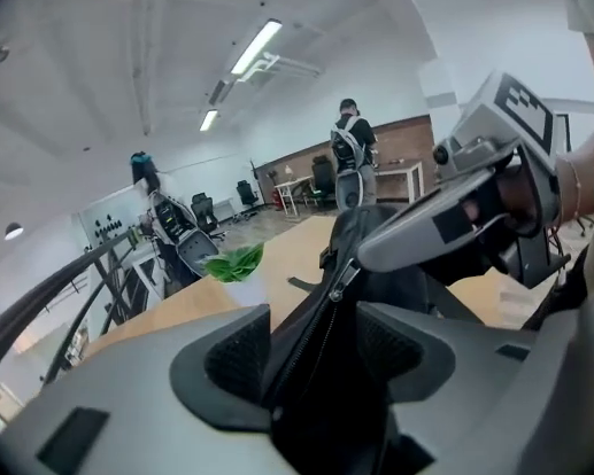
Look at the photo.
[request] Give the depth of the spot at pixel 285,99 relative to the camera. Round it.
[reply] 328 cm
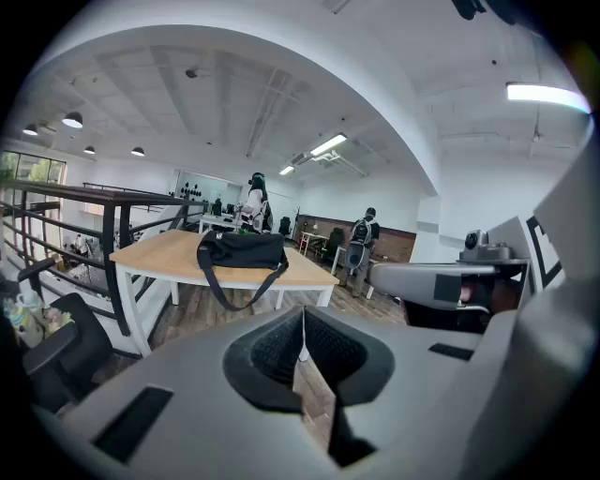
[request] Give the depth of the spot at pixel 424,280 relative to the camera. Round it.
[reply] 8 cm
